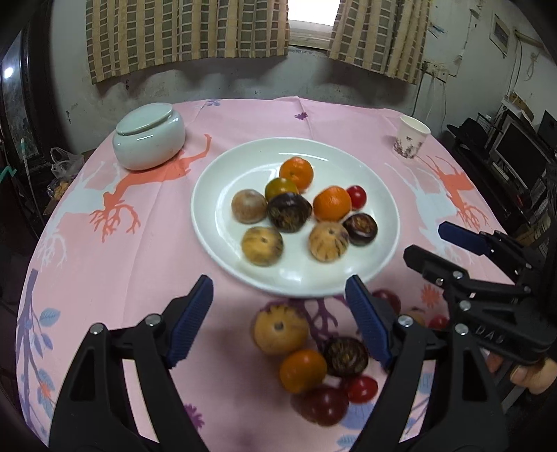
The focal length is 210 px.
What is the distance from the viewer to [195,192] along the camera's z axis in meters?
0.238

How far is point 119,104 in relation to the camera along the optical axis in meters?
0.740

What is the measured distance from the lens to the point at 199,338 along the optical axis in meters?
0.168

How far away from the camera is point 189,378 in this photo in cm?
14.2

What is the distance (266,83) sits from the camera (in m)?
0.832

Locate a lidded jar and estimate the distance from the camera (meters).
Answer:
(150, 139), 0.271 meters

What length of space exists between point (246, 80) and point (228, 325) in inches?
38.17

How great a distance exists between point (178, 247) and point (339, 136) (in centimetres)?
35.8

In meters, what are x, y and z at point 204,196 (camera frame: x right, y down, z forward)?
(-0.090, -0.029, 0.249)

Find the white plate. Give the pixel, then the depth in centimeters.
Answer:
(209,223), 23.3 centimeters

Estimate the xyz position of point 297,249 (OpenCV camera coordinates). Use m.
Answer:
(0.021, 0.031, 0.234)

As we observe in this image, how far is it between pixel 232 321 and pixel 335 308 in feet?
0.334

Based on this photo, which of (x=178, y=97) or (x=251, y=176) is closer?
(x=251, y=176)

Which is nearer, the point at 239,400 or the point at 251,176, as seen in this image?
the point at 239,400

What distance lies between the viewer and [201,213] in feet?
0.754

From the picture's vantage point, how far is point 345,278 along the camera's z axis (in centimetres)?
20.7

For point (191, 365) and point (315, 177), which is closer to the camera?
point (191, 365)

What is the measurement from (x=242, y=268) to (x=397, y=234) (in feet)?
0.575

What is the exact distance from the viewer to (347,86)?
85.4 cm
